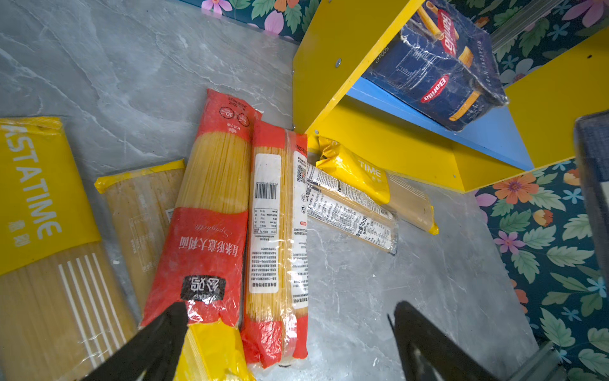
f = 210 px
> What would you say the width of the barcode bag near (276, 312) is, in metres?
0.074 metres.
